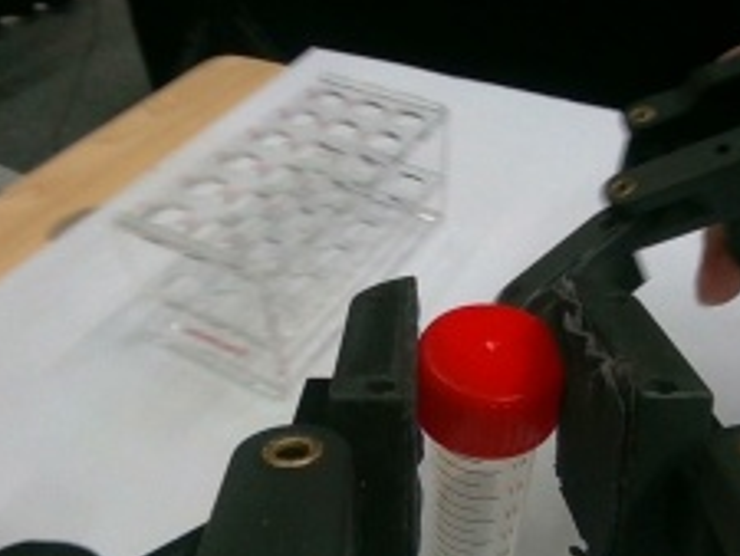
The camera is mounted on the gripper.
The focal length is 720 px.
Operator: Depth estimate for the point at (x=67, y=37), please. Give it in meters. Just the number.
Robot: 2.220
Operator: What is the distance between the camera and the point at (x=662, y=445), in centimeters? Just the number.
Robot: 7.2
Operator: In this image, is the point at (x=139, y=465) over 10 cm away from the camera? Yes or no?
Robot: yes
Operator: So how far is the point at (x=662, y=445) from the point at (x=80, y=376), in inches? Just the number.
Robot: 12.5
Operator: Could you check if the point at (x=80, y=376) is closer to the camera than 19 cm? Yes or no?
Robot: no
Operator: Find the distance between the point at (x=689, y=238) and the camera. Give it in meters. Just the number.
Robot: 0.391
